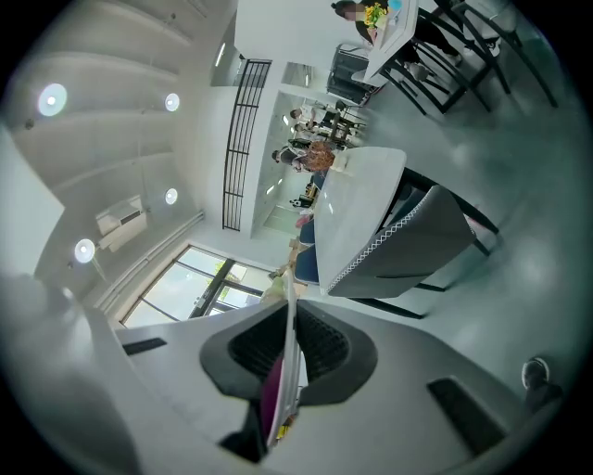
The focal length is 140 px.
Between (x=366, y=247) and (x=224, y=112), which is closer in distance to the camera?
(x=366, y=247)

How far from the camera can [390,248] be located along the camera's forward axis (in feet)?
0.76

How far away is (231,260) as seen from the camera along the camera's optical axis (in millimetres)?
4876

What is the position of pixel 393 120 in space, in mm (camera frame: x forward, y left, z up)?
(1467, -1430, 1673)

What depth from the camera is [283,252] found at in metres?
5.56

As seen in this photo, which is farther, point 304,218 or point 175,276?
point 304,218

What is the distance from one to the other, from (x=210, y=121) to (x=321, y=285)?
5.87m

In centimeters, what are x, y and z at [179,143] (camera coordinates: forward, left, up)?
(387.4, 445.0, 347.6)

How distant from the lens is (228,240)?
522.6cm

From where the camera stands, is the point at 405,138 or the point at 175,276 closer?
the point at 405,138

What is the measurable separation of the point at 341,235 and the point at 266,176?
533.1 centimetres

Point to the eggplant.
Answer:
(272,394)

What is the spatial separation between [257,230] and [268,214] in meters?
1.73

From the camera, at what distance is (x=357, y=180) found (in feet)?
1.92

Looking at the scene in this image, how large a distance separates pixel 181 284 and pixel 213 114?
5648 millimetres

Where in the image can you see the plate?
(290,352)

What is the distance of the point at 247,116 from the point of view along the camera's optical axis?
355.2cm

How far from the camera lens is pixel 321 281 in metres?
0.69

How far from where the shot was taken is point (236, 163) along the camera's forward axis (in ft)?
14.39
